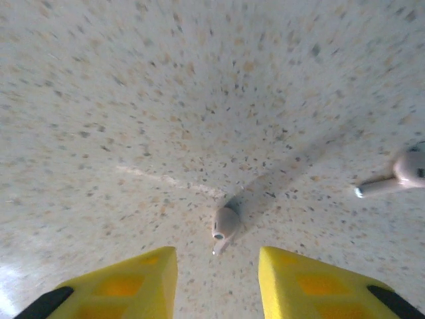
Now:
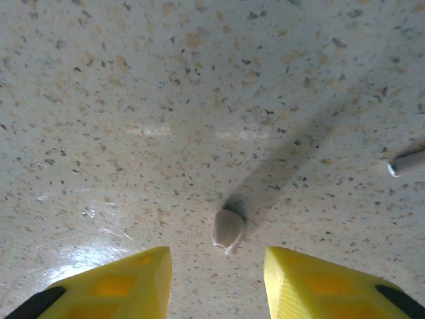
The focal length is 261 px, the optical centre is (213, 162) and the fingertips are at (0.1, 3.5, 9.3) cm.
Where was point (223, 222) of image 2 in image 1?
[226, 218]
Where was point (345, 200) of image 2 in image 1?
[321, 215]
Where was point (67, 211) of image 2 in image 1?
[73, 187]
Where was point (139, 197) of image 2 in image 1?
[153, 184]
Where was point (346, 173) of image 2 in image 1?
[326, 191]
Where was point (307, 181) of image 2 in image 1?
[297, 193]
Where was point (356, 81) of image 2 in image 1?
[345, 121]
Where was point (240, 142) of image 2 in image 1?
[255, 150]
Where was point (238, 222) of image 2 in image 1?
[235, 221]
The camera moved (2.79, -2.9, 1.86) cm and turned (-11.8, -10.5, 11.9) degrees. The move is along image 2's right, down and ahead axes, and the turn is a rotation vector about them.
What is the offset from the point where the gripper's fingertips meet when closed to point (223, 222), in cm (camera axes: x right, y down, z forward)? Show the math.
Match in image 1: (226, 218)
Lens distortion: small
With the camera's turn undone = (226, 218) rotated by (11.8, 10.5, -11.9) degrees = (280, 156)
Parallax in y = 156 - 222 = -66 px
Pixels from centre = 156 - 162 = -6 px
Depth = (focal length * move down - pixels from centre * move ahead) / parallax = (261 * (-2.9) - (-6) * 1.86) / (-66) = (-756.9 - (-11.16)) / (-66) = -745.74 / (-66) = 11.3 cm
Right of the camera = (x - centre x) * depth / focal length = (223 - 213) * 11.3 / 261 = 0.4 cm
Down from the camera = (y - centre y) * depth / focal length = (222 - 162) * 11.3 / 261 = 2.6 cm
From the fingertips = (right, down, depth) - fingertips = (0.4, 2.6, 11.3) - (0.1, 3.5, 9.3) = (0.3, -0.9, 2.0) cm
Between the fingers? no
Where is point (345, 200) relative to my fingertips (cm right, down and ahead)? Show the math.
Match in image 1: (321, 215)
Lens distortion: small
With the camera's turn undone = (321, 215) rotated by (11.8, 10.5, -11.9) degrees = (384, 133)
Parallax in y = 133 - 200 = -67 px
Pixels from centre = 133 - 162 = -29 px
Depth = (focal length * move down - pixels from centre * move ahead) / parallax = (261 * (-2.9) - (-29) * 1.86) / (-67) = (-756.9 - (-53.94)) / (-67) = -702.96 / (-67) = 10.5 cm
Right of the camera = (x - centre x) * depth / focal length = (345 - 213) * 10.5 / 261 = 5.3 cm
Down from the camera = (y - centre y) * depth / focal length = (200 - 162) * 10.5 / 261 = 1.5 cm
From the fingertips = (right, down, depth) - fingertips = (5.3, 1.5, 10.5) - (0.1, 3.5, 9.3) = (5.2, -2.0, 1.2) cm
Between the fingers? no
